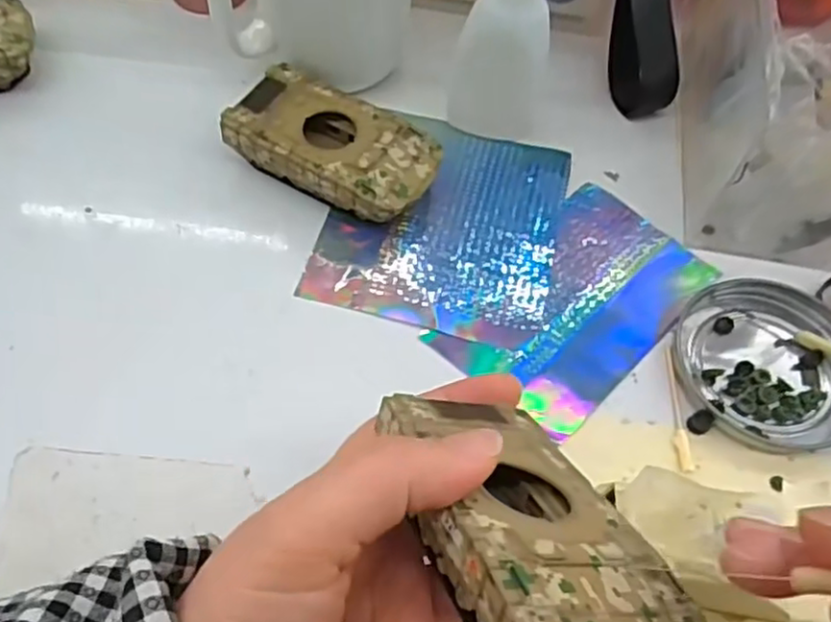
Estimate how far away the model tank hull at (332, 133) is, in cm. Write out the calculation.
Edges: (241, 99), (425, 191)
Real span ≈ 9.7 cm
Span in pixels = √((425 - 241)² + (191 - 99)²) = 206 px
Focal length ≈ 690 px
Depth = focal length · real span / span in pixels = 690 · 9.7 / 206 = 32.5 cm
